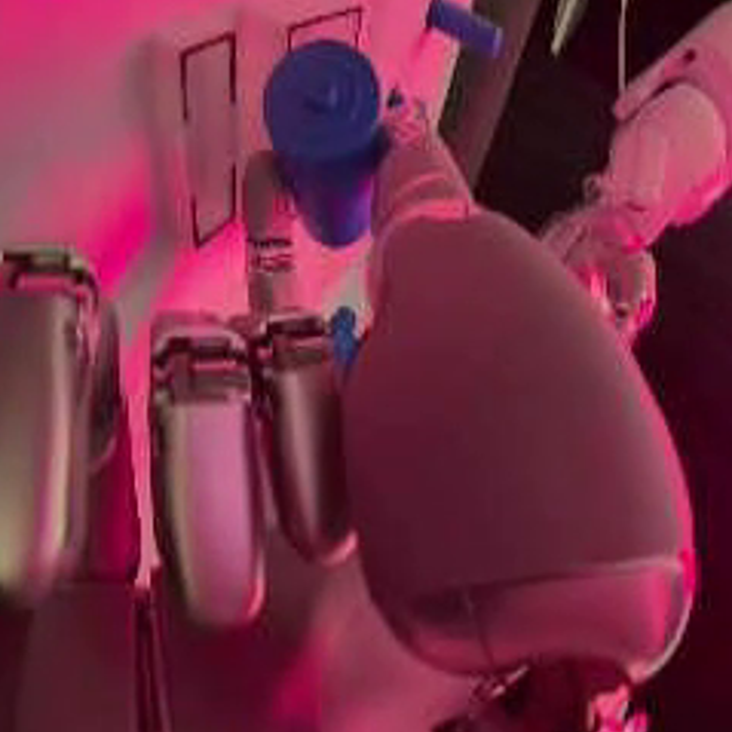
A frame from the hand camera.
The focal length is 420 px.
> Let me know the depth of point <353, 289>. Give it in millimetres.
338 millimetres
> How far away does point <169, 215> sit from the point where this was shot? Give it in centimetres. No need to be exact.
12 centimetres
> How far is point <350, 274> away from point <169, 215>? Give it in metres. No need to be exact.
0.19 metres
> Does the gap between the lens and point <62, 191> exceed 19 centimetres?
No
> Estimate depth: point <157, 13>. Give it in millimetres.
79 millimetres
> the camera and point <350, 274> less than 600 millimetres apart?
Yes
